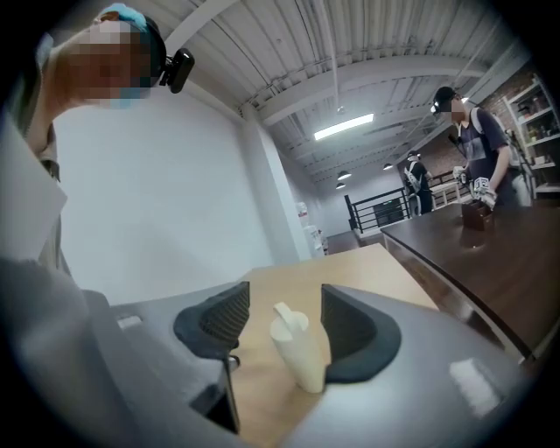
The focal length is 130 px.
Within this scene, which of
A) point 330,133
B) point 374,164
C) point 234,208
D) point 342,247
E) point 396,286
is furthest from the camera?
point 374,164

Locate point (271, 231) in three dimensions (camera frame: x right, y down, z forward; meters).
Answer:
(-0.140, 0.115, 1.454)

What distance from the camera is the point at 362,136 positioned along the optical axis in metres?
2.799

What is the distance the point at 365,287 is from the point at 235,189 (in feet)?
3.834

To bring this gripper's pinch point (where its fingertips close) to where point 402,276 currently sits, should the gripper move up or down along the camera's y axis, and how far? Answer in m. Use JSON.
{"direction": "down", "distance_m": 0.148}

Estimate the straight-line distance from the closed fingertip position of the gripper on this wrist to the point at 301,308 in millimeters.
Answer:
450

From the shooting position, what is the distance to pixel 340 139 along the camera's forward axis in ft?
9.486

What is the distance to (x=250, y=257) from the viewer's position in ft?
3.562

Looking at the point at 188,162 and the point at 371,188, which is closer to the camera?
the point at 188,162

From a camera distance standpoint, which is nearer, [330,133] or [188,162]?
[188,162]

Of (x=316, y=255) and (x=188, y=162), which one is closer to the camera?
(x=188, y=162)

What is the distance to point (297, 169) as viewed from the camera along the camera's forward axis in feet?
11.436

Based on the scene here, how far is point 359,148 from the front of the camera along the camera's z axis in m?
3.613

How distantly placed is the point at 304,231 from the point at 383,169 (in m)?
4.116

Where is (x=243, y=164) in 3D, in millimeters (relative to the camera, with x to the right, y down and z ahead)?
(-445, -614, 1354)

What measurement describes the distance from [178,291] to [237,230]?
61.1 cm

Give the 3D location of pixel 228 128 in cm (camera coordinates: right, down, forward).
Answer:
(-62.9, -105.2, 125.9)

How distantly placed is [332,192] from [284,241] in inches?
135.85

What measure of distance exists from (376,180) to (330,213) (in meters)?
1.986

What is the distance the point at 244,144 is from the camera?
1469mm

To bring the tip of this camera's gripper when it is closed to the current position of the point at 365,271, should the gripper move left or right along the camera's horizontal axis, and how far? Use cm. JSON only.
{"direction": "right", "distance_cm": 36.6}

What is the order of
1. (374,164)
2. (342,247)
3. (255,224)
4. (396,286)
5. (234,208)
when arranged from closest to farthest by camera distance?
(396,286) → (234,208) → (255,224) → (342,247) → (374,164)

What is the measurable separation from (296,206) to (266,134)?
1.136 metres

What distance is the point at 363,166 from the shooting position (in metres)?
3.941

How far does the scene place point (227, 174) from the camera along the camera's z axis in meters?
1.092

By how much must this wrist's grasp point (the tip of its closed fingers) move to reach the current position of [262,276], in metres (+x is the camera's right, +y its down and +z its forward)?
(-0.144, 0.341, 0.780)

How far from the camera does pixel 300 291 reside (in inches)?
22.43
